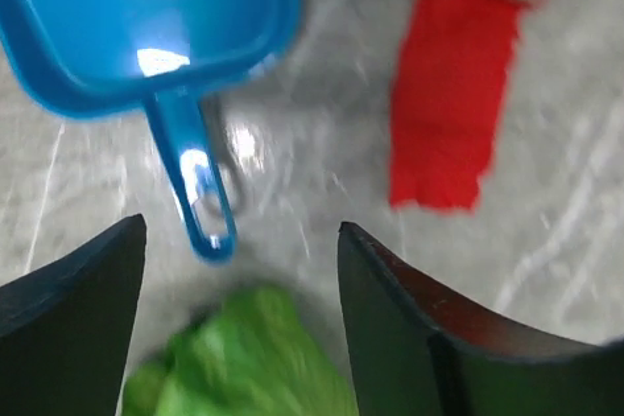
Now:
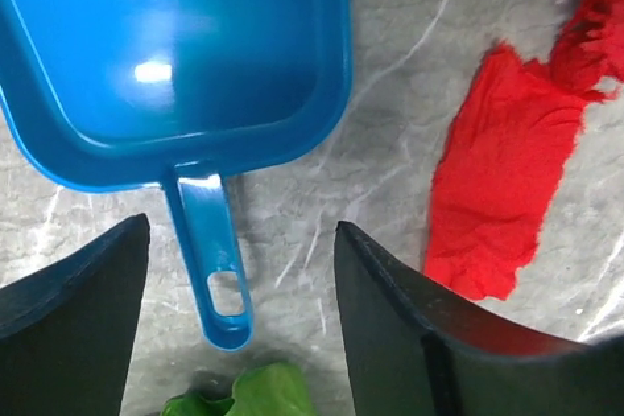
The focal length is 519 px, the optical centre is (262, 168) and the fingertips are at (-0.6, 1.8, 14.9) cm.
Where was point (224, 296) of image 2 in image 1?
[213, 225]
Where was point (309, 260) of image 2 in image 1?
[287, 186]
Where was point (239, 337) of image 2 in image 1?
[225, 251]
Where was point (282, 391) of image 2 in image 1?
[271, 310]
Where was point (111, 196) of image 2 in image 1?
[105, 133]
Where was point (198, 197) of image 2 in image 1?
[179, 127]
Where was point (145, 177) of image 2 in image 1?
[132, 111]
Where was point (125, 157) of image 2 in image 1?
[114, 96]
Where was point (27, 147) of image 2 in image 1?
[30, 91]
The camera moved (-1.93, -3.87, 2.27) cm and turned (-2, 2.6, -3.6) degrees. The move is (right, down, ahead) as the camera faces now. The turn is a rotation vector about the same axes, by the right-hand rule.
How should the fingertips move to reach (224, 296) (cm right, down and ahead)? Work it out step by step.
In image 1: (213, 225)
Lens distortion: small
Corrected for the turn = (213, 225) rotated by (2, -2.6, 3.6) degrees = (186, 203)
Shift in y = 203 - 296 = -93 px
Pixels from centre = 203 - 168 = 35 px
Depth = (focal length * move down - pixels from centre * move ahead) / shift = (519 * (-3.87) - 35 * 2.27) / (-93) = (-2008.53 - 79.45) / (-93) = -2087.98 / (-93) = 22.5 cm
Right of the camera = (x - centre x) * depth / focal length = (224 - 262) * 22.5 / 519 = -1.6 cm
Down from the camera = (y - centre y) * depth / focal length = (296 - 168) * 22.5 / 519 = 5.5 cm
Offset = (right, down, depth) - fingertips = (-1.6, 5.5, 22.5) - (-0.6, 1.8, 14.9) = (-1.0, 3.7, 7.6) cm
Would the fingertips close on that exact spot? no
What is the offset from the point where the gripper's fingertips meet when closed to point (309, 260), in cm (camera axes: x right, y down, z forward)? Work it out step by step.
In image 1: (287, 186)
Lens distortion: small
Corrected for the turn = (287, 186) rotated by (2, -2.6, 3.6) degrees = (263, 169)
Shift in y = 169 - 260 = -91 px
Pixels from centre = 169 - 168 = 1 px
Depth = (focal length * move down - pixels from centre * move ahead) / shift = (519 * (-3.87) - 1 * 2.27) / (-91) = (-2008.53 - 2.27) / (-91) = -2010.8 / (-91) = 22.1 cm
Right of the camera = (x - centre x) * depth / focal length = (309 - 262) * 22.1 / 519 = 2.0 cm
Down from the camera = (y - centre y) * depth / focal length = (260 - 168) * 22.1 / 519 = 3.9 cm
Offset = (right, down, depth) - fingertips = (2.0, 3.9, 22.1) - (-0.6, 1.8, 14.9) = (2.6, 2.1, 7.2) cm
Would the fingertips close on that exact spot? no
